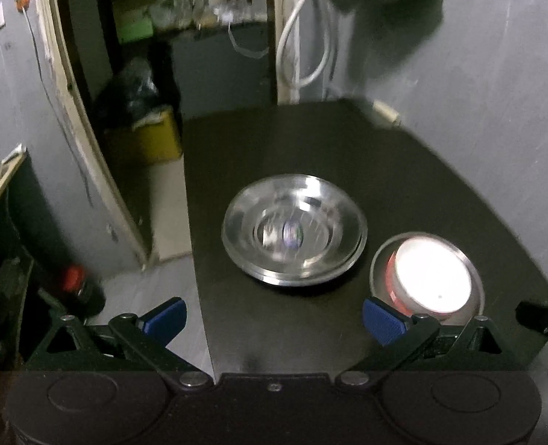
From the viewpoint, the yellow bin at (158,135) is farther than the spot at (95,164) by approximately 81.1 cm.
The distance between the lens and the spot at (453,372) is 4.9 cm.
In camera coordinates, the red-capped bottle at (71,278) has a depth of 92.0 cm.
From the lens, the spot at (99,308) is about 103.8 cm away.
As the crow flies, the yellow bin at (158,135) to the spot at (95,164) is 89.8 cm.
